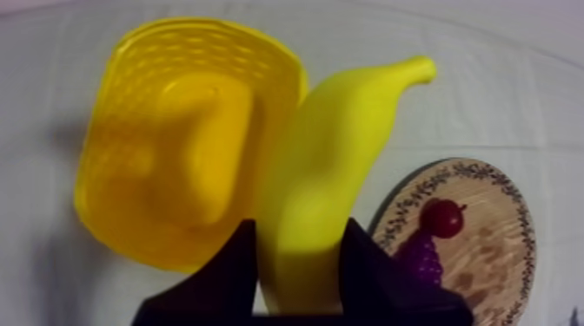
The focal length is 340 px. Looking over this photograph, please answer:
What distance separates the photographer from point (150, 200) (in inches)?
13.97

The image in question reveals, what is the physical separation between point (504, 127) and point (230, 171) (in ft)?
1.421

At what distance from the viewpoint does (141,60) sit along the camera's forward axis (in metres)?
0.305

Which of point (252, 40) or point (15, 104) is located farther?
point (15, 104)

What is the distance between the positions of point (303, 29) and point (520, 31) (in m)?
0.427

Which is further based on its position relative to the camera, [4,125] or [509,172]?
[509,172]

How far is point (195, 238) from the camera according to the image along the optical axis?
349 mm

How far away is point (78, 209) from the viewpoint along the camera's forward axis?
24.7cm

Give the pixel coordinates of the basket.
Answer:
(114, 166)

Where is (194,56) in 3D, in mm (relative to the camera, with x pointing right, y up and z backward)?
(-108, 121, -348)

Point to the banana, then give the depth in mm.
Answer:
[339, 166], 108 mm

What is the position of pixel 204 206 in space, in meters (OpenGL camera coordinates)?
(-0.098, -0.047, -0.370)

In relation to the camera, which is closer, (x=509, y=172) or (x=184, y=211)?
(x=184, y=211)

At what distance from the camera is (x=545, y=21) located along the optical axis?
0.475 meters

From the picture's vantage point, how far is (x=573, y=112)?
0.514 meters

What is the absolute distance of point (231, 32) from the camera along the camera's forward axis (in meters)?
0.298

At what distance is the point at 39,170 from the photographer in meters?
0.341

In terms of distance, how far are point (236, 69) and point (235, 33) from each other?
73mm

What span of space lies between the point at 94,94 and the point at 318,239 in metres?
0.380
